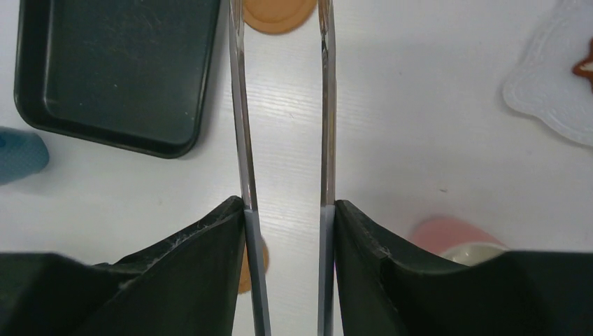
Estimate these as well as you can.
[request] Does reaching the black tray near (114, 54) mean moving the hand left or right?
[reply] left
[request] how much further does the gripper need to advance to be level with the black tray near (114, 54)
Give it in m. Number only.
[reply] 0.248
